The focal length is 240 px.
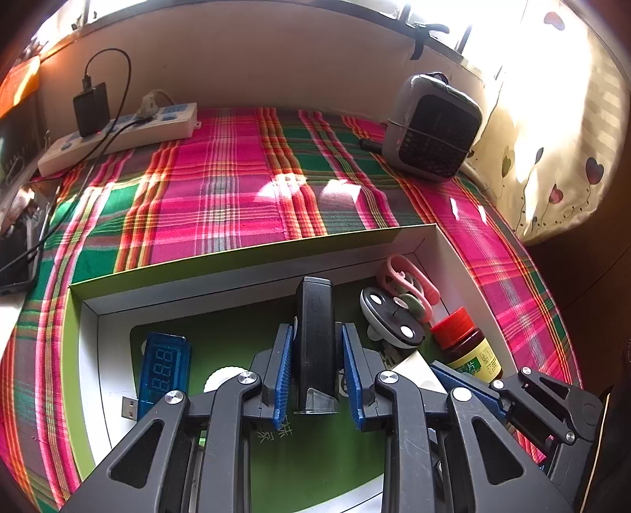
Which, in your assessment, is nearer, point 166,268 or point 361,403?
point 361,403

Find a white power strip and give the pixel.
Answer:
[119,135]

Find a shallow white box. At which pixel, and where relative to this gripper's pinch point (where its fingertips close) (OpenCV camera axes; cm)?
(237, 251), offset (-3.8, -4.3, -1.4)

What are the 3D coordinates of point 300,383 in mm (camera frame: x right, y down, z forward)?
(-6, 49, 95)

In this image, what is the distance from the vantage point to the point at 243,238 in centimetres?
16.5

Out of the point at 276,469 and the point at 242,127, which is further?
the point at 242,127

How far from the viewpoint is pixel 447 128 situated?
0.735 feet

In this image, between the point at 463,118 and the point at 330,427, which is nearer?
the point at 330,427

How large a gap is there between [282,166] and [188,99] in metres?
0.251

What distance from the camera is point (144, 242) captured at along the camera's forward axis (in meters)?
0.142

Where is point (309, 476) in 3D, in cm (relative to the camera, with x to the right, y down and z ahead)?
(-0.2, 10.4, 8.7)

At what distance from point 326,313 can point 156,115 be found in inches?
12.58

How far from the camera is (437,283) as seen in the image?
17.1cm

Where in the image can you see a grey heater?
(433, 127)

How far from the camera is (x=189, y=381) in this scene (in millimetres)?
102

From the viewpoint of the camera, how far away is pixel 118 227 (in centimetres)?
14.2

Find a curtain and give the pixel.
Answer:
(551, 158)

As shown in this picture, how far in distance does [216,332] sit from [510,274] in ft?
1.021

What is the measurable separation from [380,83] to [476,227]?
0.988ft

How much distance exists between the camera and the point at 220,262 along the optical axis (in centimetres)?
11.7

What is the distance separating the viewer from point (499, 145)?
375 millimetres

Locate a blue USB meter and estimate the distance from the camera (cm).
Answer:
(163,366), 9.1 cm
